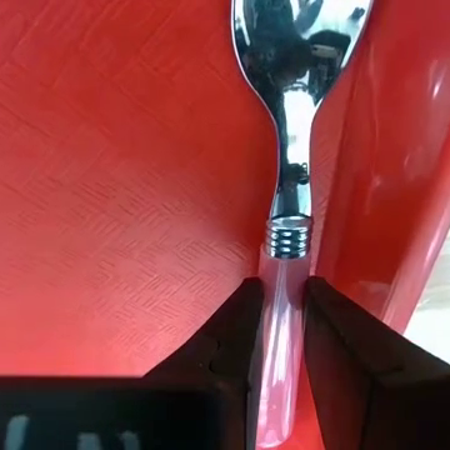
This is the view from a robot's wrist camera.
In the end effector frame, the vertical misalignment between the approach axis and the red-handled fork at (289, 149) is 4.1 centimetres up.
